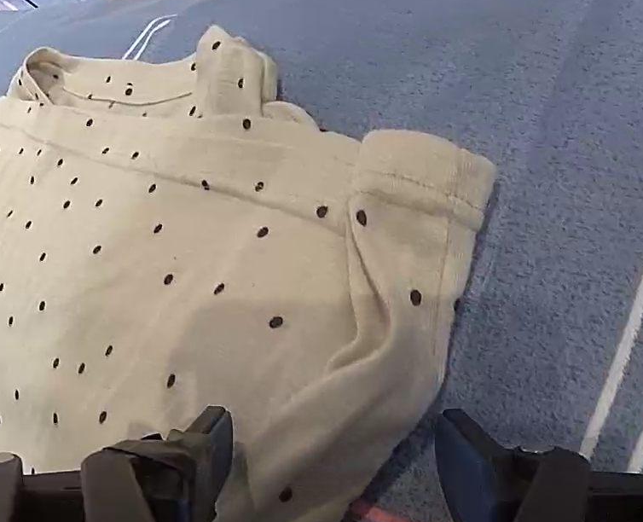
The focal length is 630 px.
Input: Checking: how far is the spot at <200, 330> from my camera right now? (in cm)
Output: 19.0 cm.
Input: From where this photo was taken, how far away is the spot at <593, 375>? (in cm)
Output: 14.5 cm.
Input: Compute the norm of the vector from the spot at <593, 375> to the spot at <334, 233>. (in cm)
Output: 8.4 cm.
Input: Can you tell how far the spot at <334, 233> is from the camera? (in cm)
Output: 18.5 cm.
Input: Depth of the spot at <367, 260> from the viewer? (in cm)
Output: 17.0 cm.
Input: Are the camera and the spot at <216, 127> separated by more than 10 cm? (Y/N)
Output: Y.
